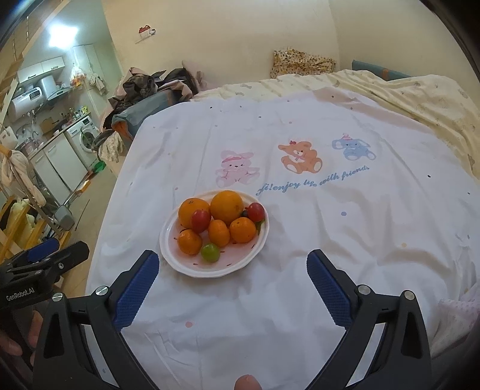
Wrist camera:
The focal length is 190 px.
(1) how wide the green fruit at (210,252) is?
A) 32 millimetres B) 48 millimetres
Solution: A)
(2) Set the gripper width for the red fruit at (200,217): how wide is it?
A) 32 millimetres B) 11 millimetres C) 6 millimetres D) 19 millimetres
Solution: A)
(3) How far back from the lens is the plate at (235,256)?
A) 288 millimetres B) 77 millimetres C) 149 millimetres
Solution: A)
